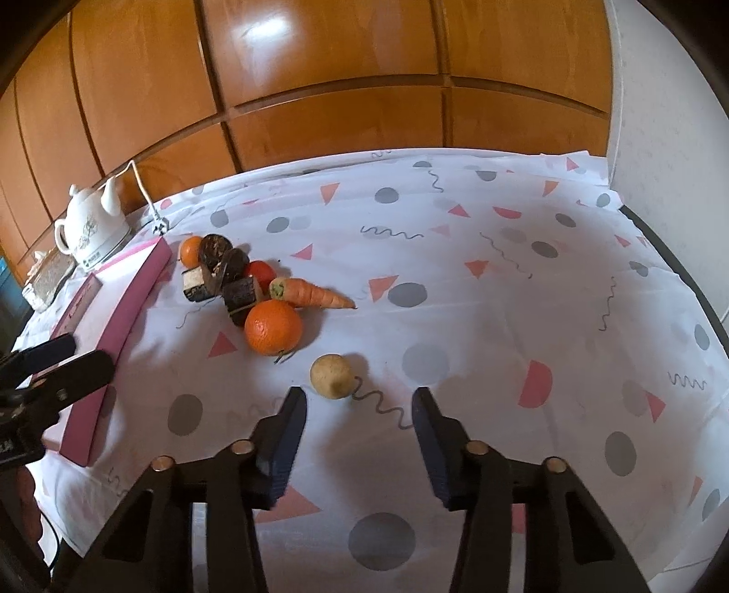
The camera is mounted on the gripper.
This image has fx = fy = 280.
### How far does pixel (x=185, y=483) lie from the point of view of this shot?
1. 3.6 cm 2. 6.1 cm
2

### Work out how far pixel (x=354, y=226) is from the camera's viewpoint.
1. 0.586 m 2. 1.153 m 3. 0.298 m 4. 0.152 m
3

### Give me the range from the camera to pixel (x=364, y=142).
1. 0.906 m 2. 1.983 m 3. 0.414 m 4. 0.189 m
3

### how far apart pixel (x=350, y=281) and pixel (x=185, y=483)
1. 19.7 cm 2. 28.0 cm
1

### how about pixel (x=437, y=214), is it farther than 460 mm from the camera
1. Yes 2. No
2

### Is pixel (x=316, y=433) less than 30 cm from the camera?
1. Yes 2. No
1

